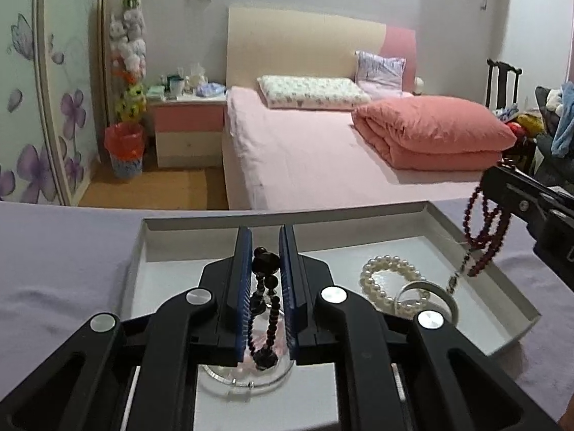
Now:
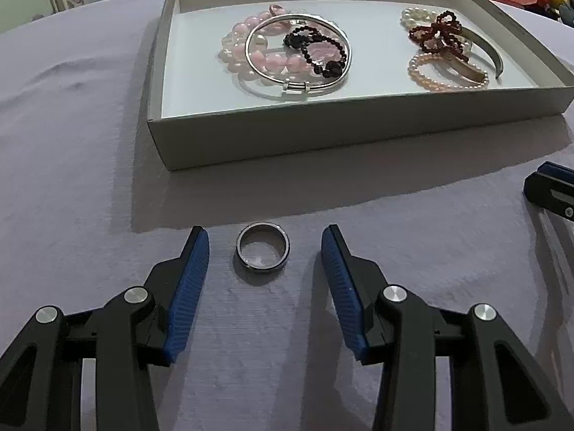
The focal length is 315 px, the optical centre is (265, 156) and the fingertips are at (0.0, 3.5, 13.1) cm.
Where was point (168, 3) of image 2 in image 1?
[136, 250]
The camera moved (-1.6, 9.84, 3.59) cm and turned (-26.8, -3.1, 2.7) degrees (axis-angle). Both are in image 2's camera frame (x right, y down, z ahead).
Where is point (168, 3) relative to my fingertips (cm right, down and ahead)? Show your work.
In image 1: (136, 250)
Lens distortion: too large to triangulate
Depth by eye ≈ 21.0 cm
Right of the camera ≈ -7.4 cm
Down from the camera ≈ -11.6 cm
Offset = (right, down, depth) − fingertips = (-7.4, -11.6, 21.0) − (0.0, 3.5, 13.1) = (-7.4, -15.1, 7.9) cm
Would the fingertips close on that exact spot? no
